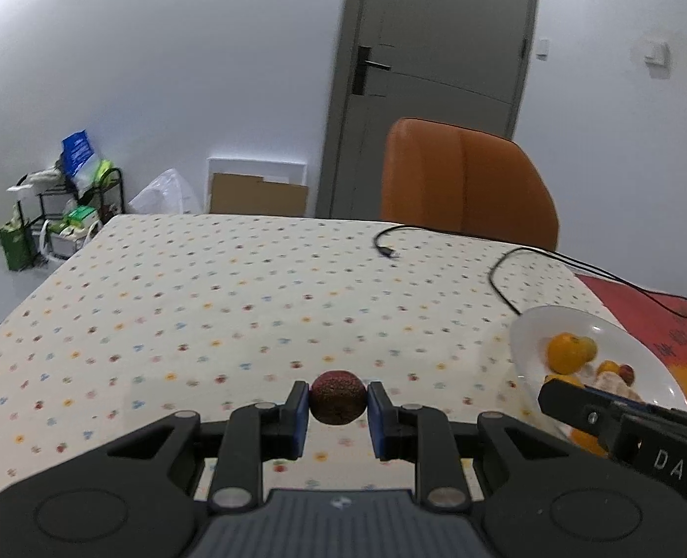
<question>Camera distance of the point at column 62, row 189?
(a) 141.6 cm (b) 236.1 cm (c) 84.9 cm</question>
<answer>(a) 141.6 cm</answer>
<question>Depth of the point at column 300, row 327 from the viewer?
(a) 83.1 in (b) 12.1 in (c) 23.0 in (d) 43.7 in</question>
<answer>(b) 12.1 in</answer>
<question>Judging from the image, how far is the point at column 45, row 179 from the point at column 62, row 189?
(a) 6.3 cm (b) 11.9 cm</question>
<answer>(b) 11.9 cm</answer>
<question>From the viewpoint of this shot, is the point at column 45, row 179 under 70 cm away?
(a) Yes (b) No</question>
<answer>(b) No</answer>
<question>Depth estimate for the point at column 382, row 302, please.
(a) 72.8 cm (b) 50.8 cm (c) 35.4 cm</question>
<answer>(c) 35.4 cm</answer>
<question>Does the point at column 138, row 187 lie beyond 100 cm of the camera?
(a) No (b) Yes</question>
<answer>(b) Yes</answer>
